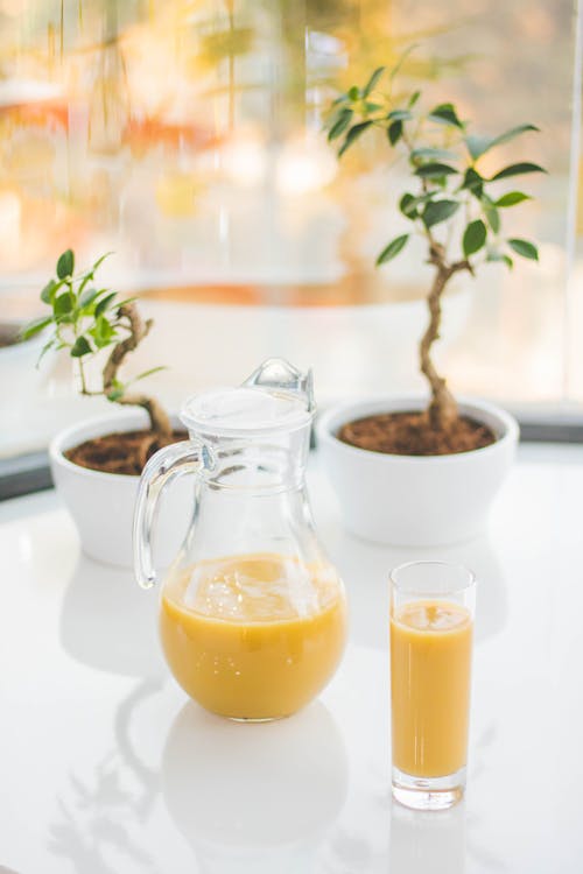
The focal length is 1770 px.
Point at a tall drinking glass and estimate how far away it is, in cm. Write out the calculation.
Location: (430, 681)
Edges: (428, 809), (433, 562)
Span in pixels = √((433 − 428)² + (809 − 562)²) = 247 px
Real span ≈ 15.2 cm
Depth = focal length × real span / span in pixels = 1770 × 15.2 / 247 = 108.9 cm
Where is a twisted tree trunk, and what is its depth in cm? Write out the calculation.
Location: (437, 382)
Edges: (437, 242), (437, 429)
Span in pixels = 429 − 242 = 187 px
Real span ≈ 15.3 cm
Depth = focal length × real span / span in pixels = 1770 × 15.3 / 187 = 144.8 cm
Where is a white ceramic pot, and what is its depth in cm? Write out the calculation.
Location: (415, 479)
Edges: (329, 474), (501, 481)
Span in pixels = √((501 − 329)² + (481 − 474)²) = 172 px
Real span ≈ 13.8 cm
Depth = focal length × real span / span in pixels = 1770 × 13.8 / 172 = 142.0 cm
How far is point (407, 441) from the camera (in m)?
1.453
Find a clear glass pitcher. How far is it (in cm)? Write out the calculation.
Location: (246, 551)
Edges: (239, 387), (253, 719)
Span in pixels = √((253 − 239)² + (719 − 387)²) = 332 px
Real span ≈ 21.4 cm
Depth = focal length × real span / span in pixels = 1770 × 21.4 / 332 = 114.1 cm
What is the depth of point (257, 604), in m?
1.129
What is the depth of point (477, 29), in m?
1.902
